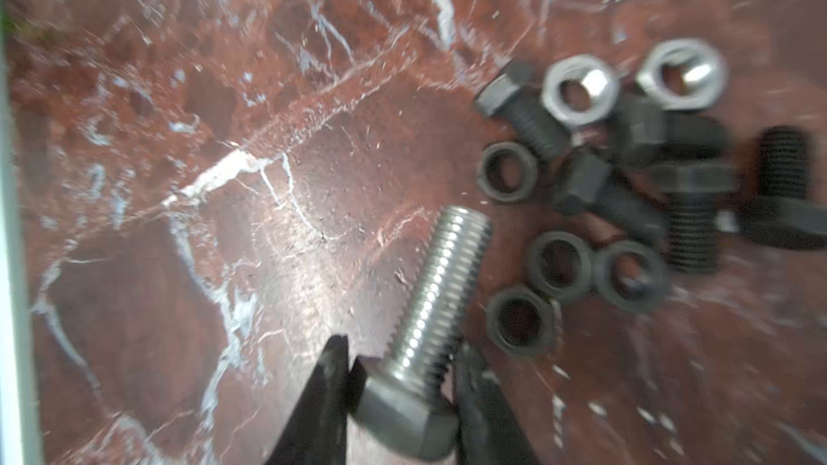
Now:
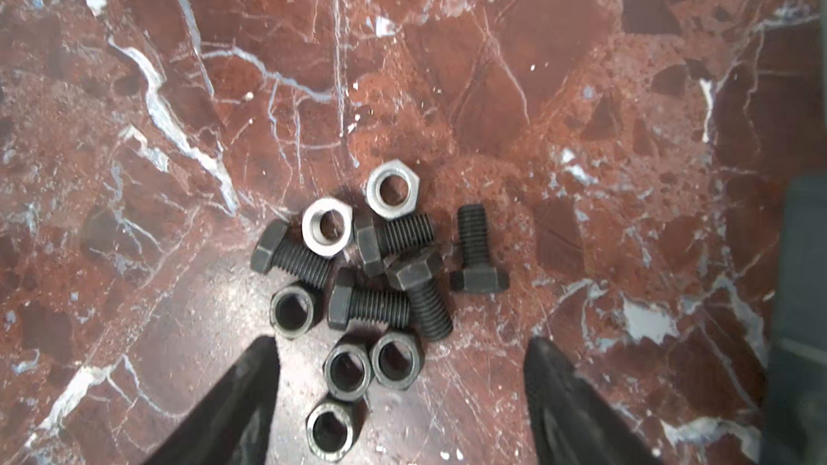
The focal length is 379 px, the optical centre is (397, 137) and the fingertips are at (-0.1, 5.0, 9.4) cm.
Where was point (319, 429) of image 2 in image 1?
[507, 313]
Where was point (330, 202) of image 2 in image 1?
[590, 65]
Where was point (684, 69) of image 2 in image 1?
out of view
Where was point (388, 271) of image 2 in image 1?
[650, 166]
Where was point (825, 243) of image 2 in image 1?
out of view
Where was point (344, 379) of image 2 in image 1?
[553, 271]
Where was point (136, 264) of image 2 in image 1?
[320, 67]
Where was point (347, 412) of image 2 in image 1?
[547, 309]
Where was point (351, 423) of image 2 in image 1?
[550, 323]
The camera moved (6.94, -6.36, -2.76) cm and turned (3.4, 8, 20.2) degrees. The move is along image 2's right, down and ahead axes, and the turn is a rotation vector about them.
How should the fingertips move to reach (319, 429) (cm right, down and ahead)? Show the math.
Match in image 1: (507, 313)
Lens distortion: small
Corrected for the turn = (507, 313) rotated by (-3.4, -8, -20.2) degrees = (511, 293)
Parallax in x = 511 - 319 = 192 px
Pixels from centre = 511 - 397 = 114 px
Depth = (focal length × move right - pixels from centre × move ahead) / parallax = (379 × 6.94 - 114 × (-2.76)) / 192 = (2630.26 - (-314.64)) / 192 = 2944.9 / 192 = 15.3 cm
Right of the camera ≈ -3.1 cm
Down from the camera ≈ 11.0 cm
From the fingertips = (right, down, depth) - fingertips = (-3.1, 11.0, 15.3) - (-0.1, 5.0, 9.4) = (-3.0, 6.0, 5.9) cm
If I closed now, would that point be between the fingertips? no
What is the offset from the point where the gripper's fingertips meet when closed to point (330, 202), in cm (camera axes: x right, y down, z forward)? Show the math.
Match in image 1: (590, 65)
Lens distortion: small
Corrected for the turn = (590, 65) rotated by (-3.4, -8, -20.2) degrees = (497, 42)
Parallax in x = 497 - 330 = 167 px
Pixels from centre = 497 - 397 = 100 px
Depth = (focal length × move right - pixels from centre × move ahead) / parallax = (379 × 6.94 - 100 × (-2.76)) / 167 = (2630.26 - (-276)) / 167 = 2906.26 / 167 = 17.4 cm
Right of the camera ≈ -3.1 cm
Down from the camera ≈ 2.8 cm
From the fingertips = (right, down, depth) - fingertips = (-3.1, 2.8, 17.4) - (-0.1, 5.0, 9.4) = (-3.0, -2.2, 8.0) cm
If I closed now, would that point be between the fingertips? no
